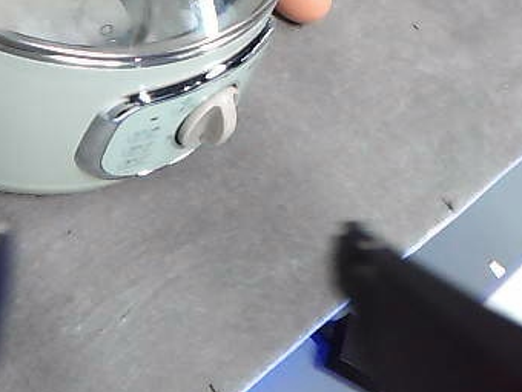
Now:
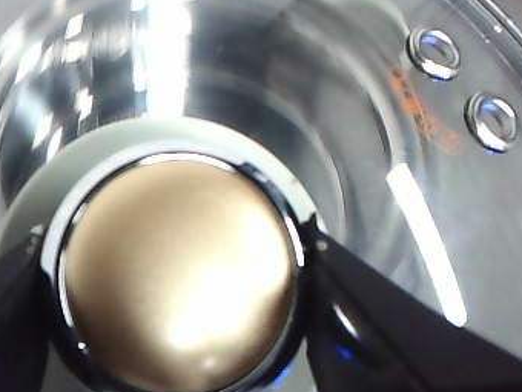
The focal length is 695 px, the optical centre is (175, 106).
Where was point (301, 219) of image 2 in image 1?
moved
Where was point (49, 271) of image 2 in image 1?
moved
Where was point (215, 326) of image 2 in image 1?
out of view
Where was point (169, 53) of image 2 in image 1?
out of view
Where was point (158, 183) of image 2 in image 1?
out of view
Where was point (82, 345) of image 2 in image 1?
moved
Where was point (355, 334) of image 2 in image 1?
on the gripper
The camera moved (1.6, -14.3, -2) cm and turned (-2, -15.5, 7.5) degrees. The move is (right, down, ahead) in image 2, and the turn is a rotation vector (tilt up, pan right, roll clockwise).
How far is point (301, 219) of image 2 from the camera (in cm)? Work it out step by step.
Match in image 1: it moved, so can't triangulate
Depth ≈ 11.6 cm
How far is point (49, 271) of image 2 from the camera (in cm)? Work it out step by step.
Match in image 1: it moved, so can't triangulate
Depth ≈ 11.4 cm
